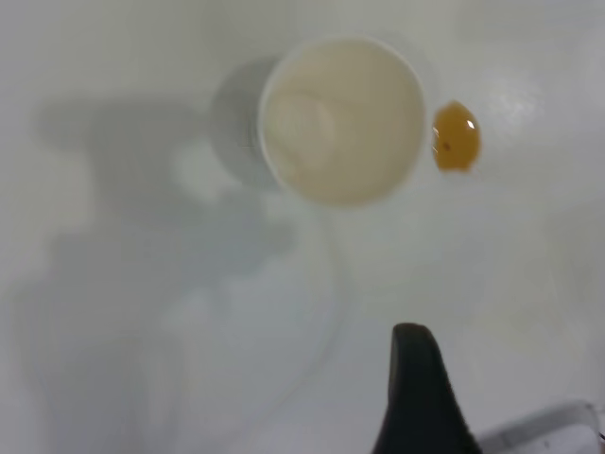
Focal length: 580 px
What's the distance from my viewpoint to the stain at (456, 137) (m)?
0.433 meters
the camera and the cup more than 0.1 meters apart? Answer yes or no.
yes
